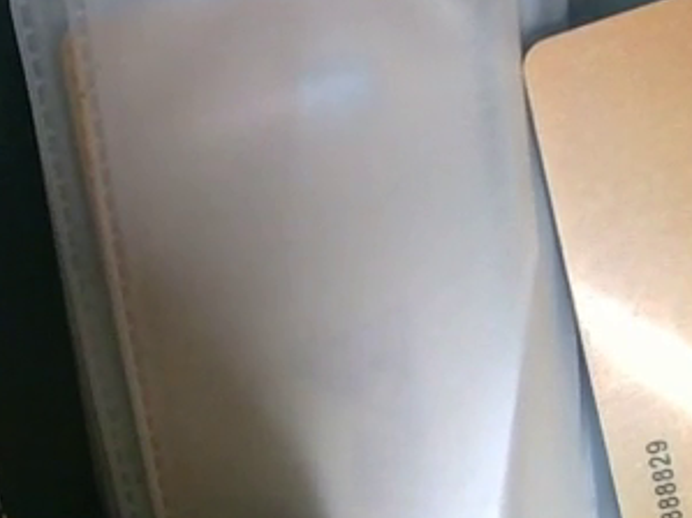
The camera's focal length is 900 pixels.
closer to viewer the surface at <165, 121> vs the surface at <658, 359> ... the surface at <165, 121>
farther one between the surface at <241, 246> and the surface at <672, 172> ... the surface at <672, 172>
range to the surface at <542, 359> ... 11.5 cm
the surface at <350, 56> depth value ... 9.1 cm
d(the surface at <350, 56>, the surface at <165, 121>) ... 2.1 cm
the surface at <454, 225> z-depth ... 10.3 cm
